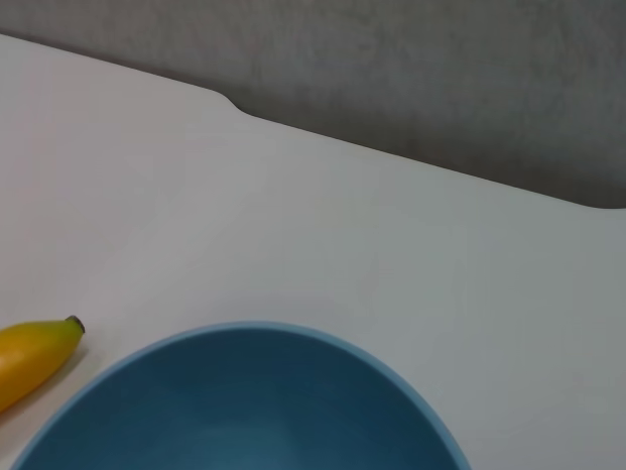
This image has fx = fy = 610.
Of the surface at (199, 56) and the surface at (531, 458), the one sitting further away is the surface at (199, 56).
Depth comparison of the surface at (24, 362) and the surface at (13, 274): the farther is the surface at (13, 274).
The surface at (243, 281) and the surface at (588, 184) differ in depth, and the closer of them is the surface at (243, 281).
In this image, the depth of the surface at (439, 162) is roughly 553 mm.
